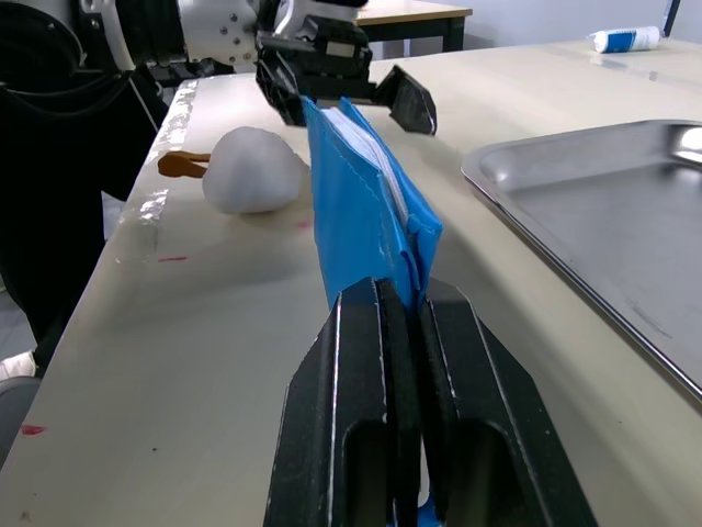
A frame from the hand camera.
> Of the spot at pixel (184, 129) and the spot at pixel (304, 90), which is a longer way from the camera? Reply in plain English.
The spot at pixel (184, 129) is further away.
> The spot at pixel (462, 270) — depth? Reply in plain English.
I'd estimate 22.1 cm.
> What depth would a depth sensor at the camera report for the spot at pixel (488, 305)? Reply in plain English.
I'd say 19.8 cm.
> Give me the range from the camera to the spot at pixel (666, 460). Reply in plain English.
It's about 13.6 cm away.
